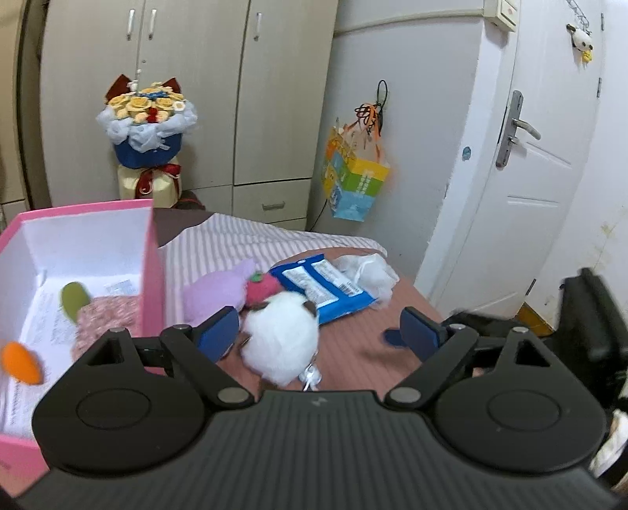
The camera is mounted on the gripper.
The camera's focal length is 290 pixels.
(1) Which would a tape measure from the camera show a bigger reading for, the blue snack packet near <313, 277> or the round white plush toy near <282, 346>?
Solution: the blue snack packet
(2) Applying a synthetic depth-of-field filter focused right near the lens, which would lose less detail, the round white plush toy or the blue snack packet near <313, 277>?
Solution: the round white plush toy
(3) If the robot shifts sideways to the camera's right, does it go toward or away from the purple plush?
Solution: away from
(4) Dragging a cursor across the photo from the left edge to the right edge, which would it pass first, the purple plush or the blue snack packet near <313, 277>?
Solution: the purple plush
